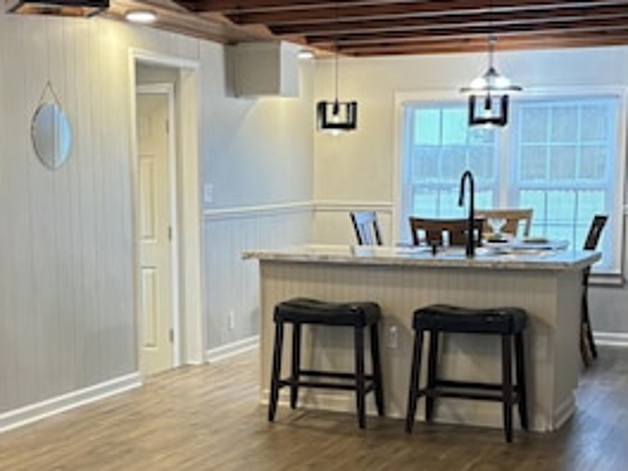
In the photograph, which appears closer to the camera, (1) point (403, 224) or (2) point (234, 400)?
(2) point (234, 400)

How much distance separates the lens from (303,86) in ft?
31.4

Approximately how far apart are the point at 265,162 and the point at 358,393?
132 inches

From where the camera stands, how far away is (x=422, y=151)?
31.2 feet

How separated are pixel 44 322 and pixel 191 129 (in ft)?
6.97

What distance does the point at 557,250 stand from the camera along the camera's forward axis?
286 inches

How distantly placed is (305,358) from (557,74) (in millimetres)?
3825

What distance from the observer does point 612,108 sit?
883 centimetres

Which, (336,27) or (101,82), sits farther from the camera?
(336,27)

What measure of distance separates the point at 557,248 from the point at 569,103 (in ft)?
5.68

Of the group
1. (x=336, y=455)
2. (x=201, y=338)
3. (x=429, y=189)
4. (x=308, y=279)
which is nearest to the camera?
(x=336, y=455)

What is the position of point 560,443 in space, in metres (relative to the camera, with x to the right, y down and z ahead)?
(1.26, 1.07, 5.57)

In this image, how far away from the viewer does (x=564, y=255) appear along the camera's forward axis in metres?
6.30

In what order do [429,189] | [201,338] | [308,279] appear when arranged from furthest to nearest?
1. [429,189]
2. [201,338]
3. [308,279]

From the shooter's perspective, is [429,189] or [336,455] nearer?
[336,455]

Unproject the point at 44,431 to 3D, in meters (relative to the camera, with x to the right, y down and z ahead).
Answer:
(-1.45, 1.05, 5.69)

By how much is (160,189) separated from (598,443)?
11.6ft

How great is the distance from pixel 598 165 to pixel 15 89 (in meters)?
4.95

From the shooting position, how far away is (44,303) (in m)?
5.98

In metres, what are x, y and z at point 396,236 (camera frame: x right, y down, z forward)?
(0.71, 0.02, 9.60)

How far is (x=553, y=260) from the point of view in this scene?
19.3 ft

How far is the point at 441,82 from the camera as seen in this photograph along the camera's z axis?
9.39 metres

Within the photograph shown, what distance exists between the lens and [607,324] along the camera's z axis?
881 centimetres
